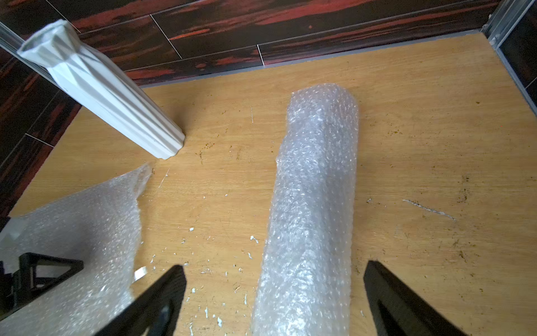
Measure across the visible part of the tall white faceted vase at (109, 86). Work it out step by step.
Actual size ≈ 7.7 cm
Opposite edges: (90, 110), (122, 71)
Size in the image = √((122 - 90)² + (110 - 71)²) = 50 px
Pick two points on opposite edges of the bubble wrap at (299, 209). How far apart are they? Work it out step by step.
Actual size ≈ 9.7 cm
Opposite edges: (270, 208), (352, 212)
Size in the image = √((352 - 270)² + (212 - 208)²) = 82 px
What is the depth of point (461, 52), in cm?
36.9
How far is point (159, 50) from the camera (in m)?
0.520
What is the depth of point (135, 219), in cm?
37.9
